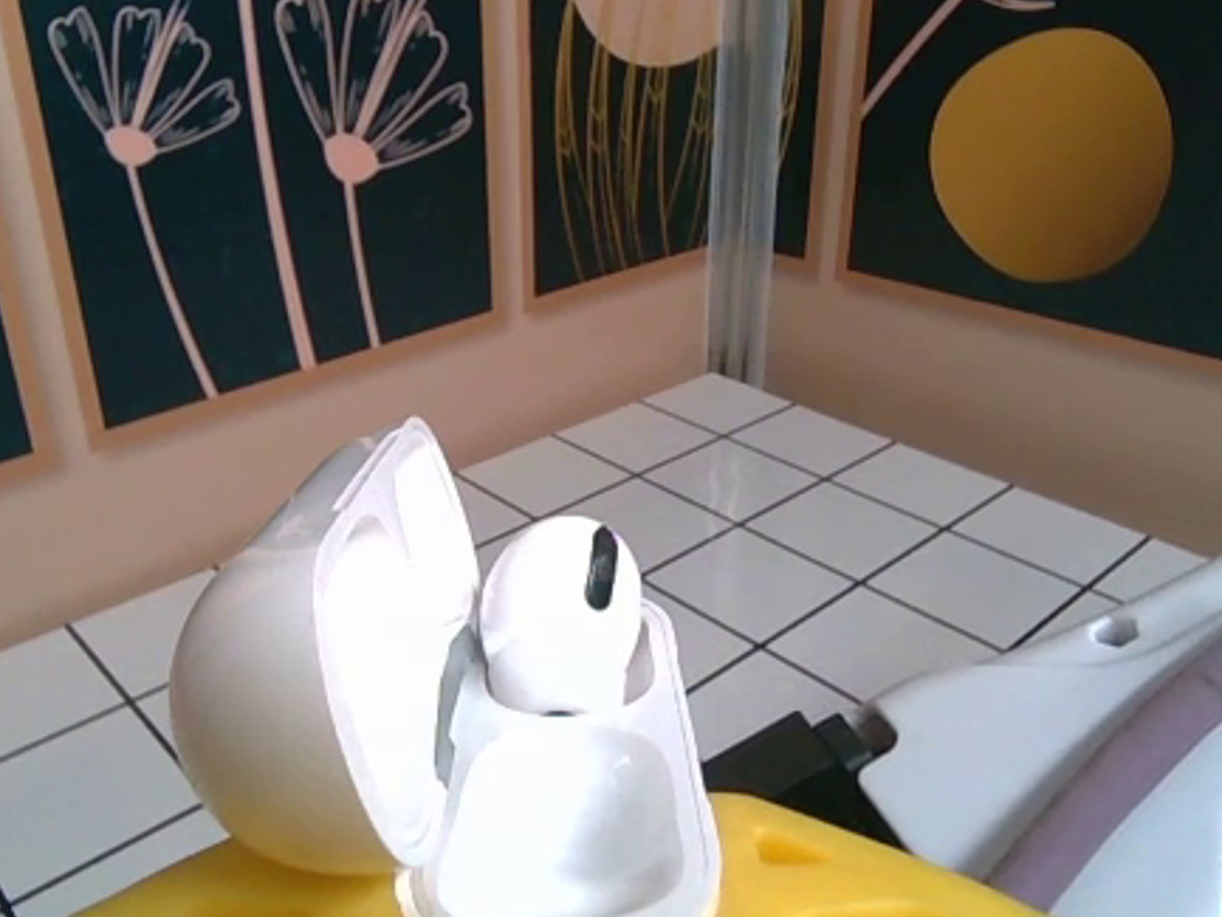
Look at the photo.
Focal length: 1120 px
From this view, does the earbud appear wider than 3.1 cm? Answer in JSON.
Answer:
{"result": false}
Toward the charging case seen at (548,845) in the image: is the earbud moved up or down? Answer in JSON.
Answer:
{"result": "down"}
